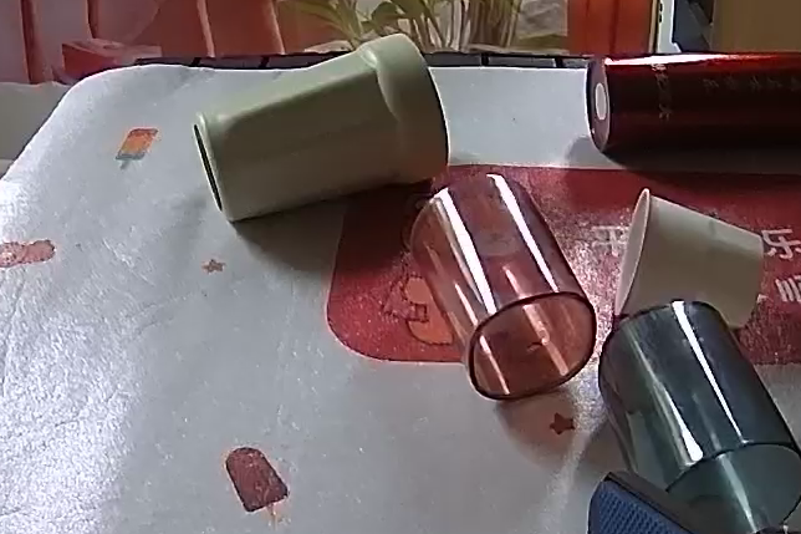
Question: Locate a red flask and estimate the distance from the camera (cm).
Answer: (723, 108), 54.2 cm

Question: Locate a pale green cup and estimate the distance from the camera (cm).
Answer: (321, 132), 52.3 cm

Question: Is there a small white cup in this image?
Answer: Yes

